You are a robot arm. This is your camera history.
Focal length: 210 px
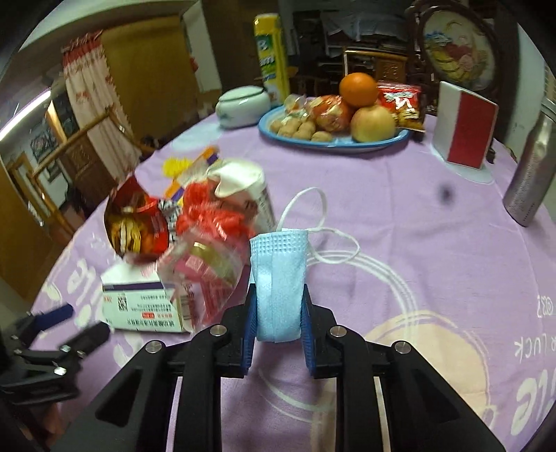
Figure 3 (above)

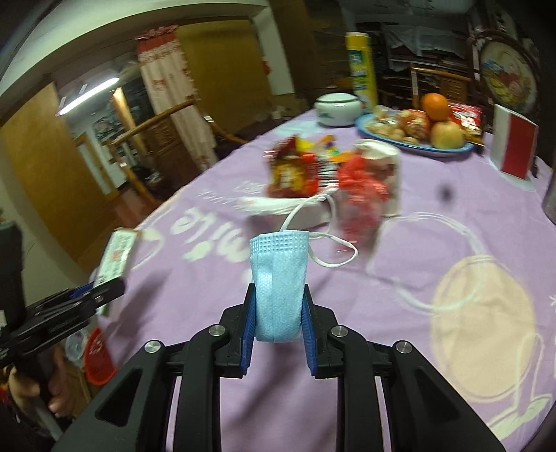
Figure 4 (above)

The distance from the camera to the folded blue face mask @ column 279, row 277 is 11.1 centimetres.
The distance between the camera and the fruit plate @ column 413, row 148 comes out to 33.2 centimetres.
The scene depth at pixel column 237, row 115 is 194.9 centimetres.
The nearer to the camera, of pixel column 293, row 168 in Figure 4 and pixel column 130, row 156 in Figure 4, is pixel column 293, row 168 in Figure 4.
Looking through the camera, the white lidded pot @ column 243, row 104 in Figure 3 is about 41.8 centimetres away.
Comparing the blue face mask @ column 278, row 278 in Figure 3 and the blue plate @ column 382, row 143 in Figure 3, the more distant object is the blue plate.
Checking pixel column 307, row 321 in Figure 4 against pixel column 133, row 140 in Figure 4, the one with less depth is pixel column 307, row 321 in Figure 4.
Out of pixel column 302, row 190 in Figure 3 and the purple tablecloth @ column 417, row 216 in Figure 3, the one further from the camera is pixel column 302, row 190 in Figure 3.
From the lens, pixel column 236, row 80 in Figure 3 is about 179.4 centimetres away.
